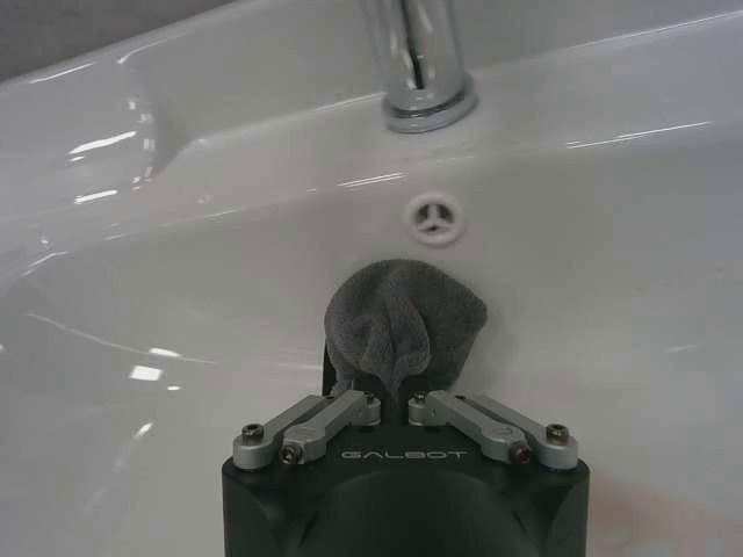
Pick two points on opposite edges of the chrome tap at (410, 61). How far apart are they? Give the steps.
Real span ≈ 3.9 cm
Opposite edges: (379, 68), (459, 51)
Span in the image = √((459 - 379)² + (68 - 51)²) = 82 px
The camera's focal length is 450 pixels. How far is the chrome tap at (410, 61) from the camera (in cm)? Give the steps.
Distance from the camera = focal length × real span / span in the image = 450 × 3.9 / 82 = 21.4 cm
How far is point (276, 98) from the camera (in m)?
0.284
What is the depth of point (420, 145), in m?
0.221
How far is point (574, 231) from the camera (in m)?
0.205
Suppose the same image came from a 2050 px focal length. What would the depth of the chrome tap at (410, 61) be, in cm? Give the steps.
Distance from the camera = focal length × real span / span in the image = 2050 × 3.9 / 82 = 97.5 cm
